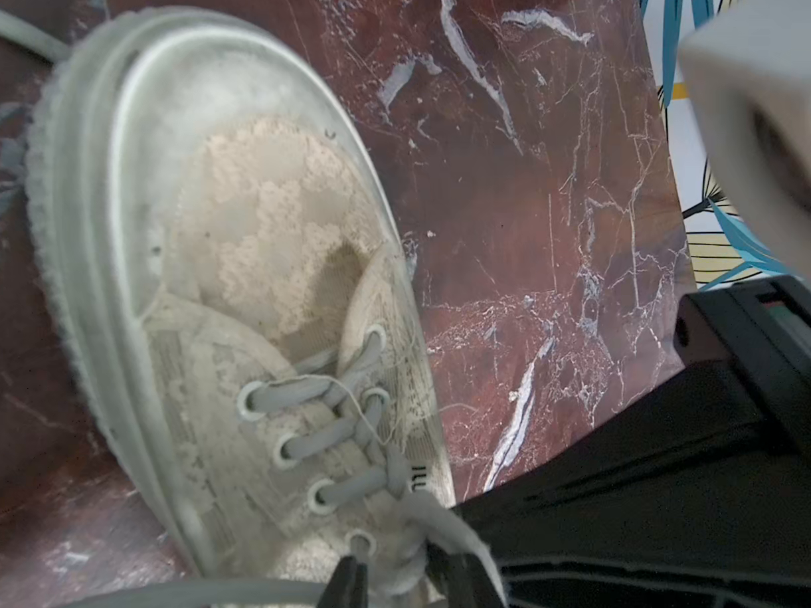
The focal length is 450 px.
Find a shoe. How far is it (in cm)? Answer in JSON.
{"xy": [220, 256], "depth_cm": 11.3}
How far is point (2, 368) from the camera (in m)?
0.112
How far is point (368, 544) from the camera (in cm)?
11.5
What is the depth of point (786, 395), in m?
0.093
